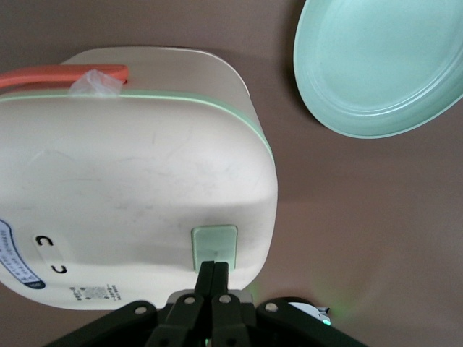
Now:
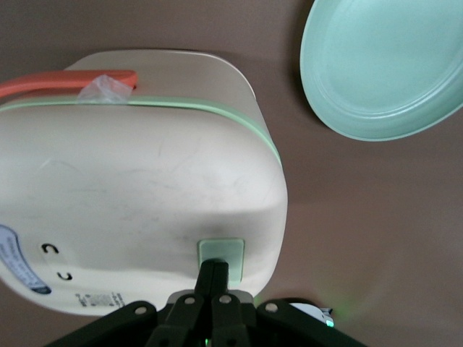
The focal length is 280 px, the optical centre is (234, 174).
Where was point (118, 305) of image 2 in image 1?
[113, 298]
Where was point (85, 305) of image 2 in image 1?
[79, 299]
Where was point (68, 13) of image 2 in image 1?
[63, 10]
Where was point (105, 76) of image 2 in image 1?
[95, 70]
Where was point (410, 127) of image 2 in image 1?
[403, 124]
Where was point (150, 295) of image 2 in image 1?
[145, 287]
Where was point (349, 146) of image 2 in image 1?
[344, 143]
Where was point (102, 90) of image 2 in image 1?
[92, 83]
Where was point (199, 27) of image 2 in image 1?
[194, 25]
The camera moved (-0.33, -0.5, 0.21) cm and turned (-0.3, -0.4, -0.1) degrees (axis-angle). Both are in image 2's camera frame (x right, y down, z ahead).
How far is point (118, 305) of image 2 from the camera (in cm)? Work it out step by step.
In image 1: (113, 298)
Lens distortion: small
Corrected for the turn = (113, 298) rotated by (0.3, 0.4, 0.1) degrees = (115, 296)
Parallax in y = 296 − 305 = -9 px, too small to triangulate
Depth ≈ 18.3 cm
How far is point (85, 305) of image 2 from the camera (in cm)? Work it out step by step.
In image 1: (79, 299)
Lens distortion: small
Corrected for the turn = (79, 299) rotated by (0.3, 0.4, 0.1) degrees = (82, 297)
Parallax in y = 297 − 305 = -8 px, too small to triangulate
Depth ≈ 18.4 cm
